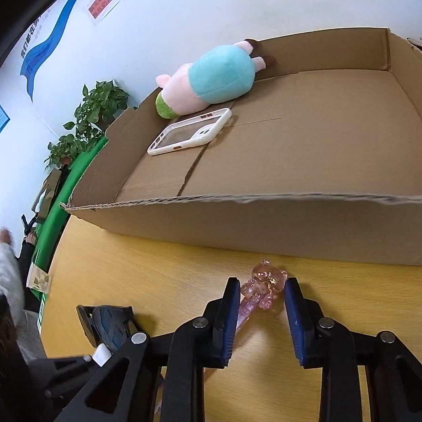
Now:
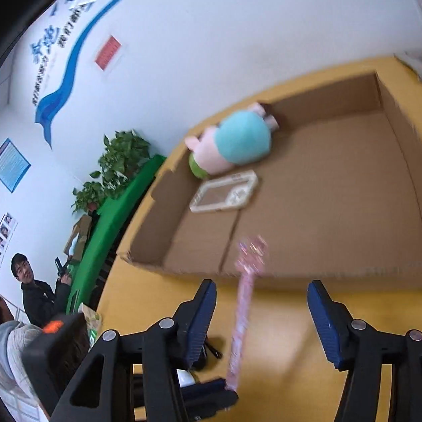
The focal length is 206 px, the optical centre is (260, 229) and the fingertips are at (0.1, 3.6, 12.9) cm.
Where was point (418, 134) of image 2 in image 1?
out of view
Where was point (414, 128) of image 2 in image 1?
out of view
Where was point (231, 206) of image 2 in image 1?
[192, 142]
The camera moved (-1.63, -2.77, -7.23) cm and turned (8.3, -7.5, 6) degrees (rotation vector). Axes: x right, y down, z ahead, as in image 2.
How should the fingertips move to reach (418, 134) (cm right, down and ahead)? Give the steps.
In image 1: out of view, so can't triangulate
Depth ≈ 14.4 cm
Right of the camera ≈ 15.9 cm
Down from the camera ≈ -9.6 cm
From the fingertips = (right, down, depth) − fingertips = (15.9, -9.6, 14.4) − (0.1, 3.6, 12.9) = (15.8, -13.2, 1.5) cm
If I closed now, would that point be between the fingertips? no
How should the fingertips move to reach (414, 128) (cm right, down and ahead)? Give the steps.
In image 1: out of view, so can't triangulate
Depth ≈ 14.9 cm
Right of the camera ≈ 16.1 cm
Down from the camera ≈ -10.6 cm
From the fingertips = (right, down, depth) − fingertips = (16.1, -10.6, 14.9) − (0.1, 3.6, 12.9) = (16.0, -14.2, 2.0) cm
If I closed now, would that point be between the fingertips? no
